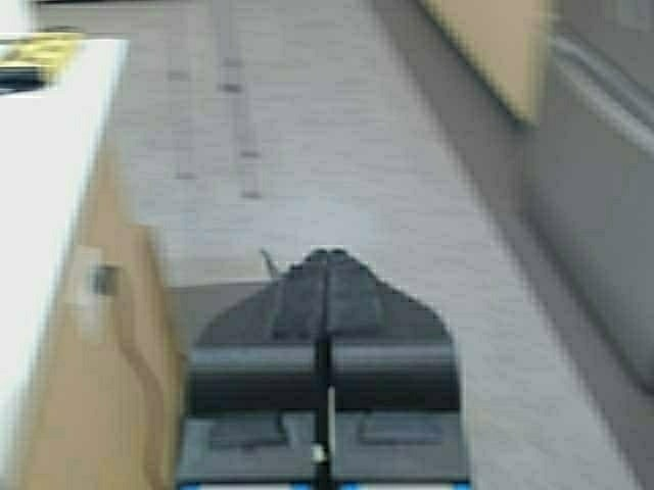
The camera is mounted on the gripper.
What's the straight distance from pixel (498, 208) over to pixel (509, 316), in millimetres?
Just about 507 millimetres.
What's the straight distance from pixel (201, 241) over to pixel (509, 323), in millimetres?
Just about 982 millimetres.
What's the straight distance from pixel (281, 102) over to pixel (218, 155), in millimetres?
Just about 510 millimetres.
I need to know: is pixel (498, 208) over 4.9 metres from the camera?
Nope.
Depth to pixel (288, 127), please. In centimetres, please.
Depth: 271.4 centimetres.
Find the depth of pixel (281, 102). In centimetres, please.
I'd estimate 288.5 centimetres.
